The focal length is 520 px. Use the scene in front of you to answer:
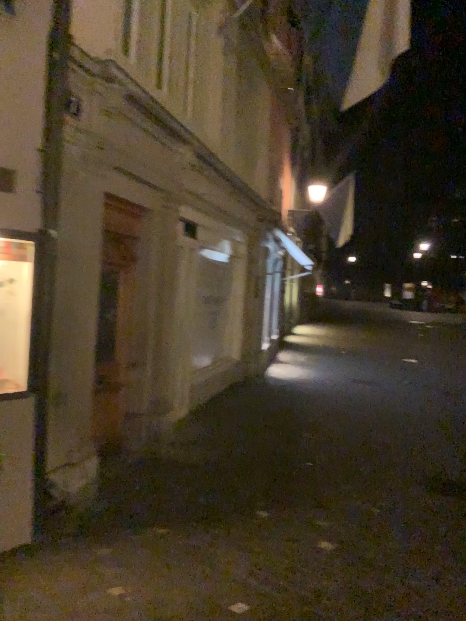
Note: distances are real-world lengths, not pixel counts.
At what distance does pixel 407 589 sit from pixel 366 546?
1.70 ft

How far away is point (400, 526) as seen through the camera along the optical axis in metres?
3.95

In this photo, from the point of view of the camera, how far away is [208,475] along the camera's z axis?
472 cm

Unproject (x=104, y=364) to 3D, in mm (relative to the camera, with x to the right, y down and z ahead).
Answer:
(-1192, 562, 4855)

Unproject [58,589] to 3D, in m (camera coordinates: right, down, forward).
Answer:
(-0.93, 1.53, 2.78)

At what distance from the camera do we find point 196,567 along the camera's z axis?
10.2 feet

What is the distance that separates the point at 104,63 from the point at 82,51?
0.58ft

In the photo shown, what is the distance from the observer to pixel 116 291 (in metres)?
4.93

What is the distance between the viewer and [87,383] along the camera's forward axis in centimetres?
392

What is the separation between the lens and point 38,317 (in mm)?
3197

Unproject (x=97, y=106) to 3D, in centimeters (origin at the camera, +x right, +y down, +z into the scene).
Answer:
(-94, -138, 364)

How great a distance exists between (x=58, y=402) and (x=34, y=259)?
102 cm

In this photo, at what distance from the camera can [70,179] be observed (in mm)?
3451

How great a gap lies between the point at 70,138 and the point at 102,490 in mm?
2674

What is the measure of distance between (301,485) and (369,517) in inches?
29.4

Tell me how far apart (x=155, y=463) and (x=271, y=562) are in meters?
1.91

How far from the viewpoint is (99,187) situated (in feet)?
12.9

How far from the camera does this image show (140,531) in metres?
3.52
